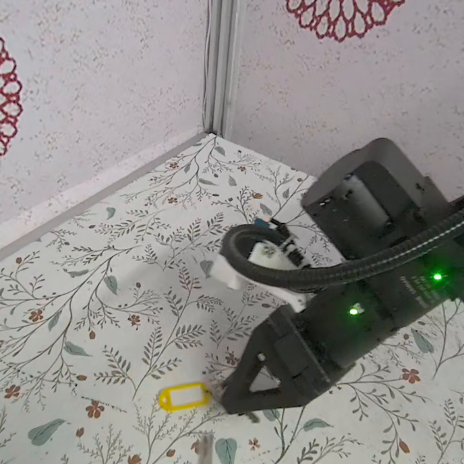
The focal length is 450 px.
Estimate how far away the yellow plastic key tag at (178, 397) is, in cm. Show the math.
Physical size ~ 5.0 cm
Endpoints: (158, 401), (210, 393)
Size in the image = sqrt((210 - 158)**2 + (401 - 393)**2) = 53 px
Distance = focal length * physical size / size in the image = 450 * 5.0 / 53 = 42.5 cm
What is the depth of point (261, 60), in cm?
76.4
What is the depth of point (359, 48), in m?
0.656
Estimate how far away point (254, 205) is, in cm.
66.3
